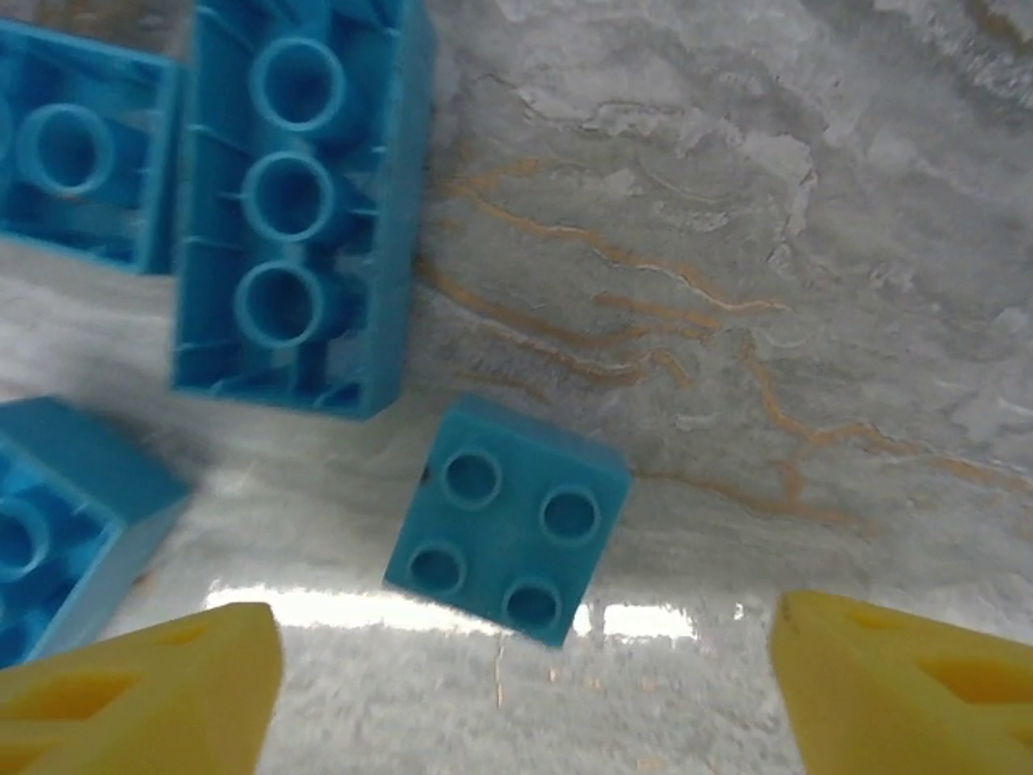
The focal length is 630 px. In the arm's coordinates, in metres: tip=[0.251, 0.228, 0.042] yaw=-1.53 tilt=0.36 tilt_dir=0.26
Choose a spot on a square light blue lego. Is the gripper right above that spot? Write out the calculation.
Square light blue lego: pixel (518, 501)
Where the gripper would land: (528, 609)
Gap right in the picture ≈ -0.001 m
Gap up in the picture ≈ 0.018 m
Picture right, in the arm's axes = (cos(yaw), sin(yaw)) = (cos(-1.53), sin(-1.53)) = (0.041, -0.999)
Picture up, in the arm's axes = (-sin(yaw), cos(yaw)) = (0.999, 0.041)
Move = gap right × picture right + gap up × picture up = -0.001 × (0.041, -0.999) + 0.018 × (0.999, 0.041) = (0.018, 0.002) m
Target = tip + move = (0.251, 0.228) + (0.018, 0.002) = (0.269, 0.230) m
Distance to move = √(0.018² + 0.002²) = 0.018 m
Lined up (within 0.02 m)? 0.018 < 0.02, so yes
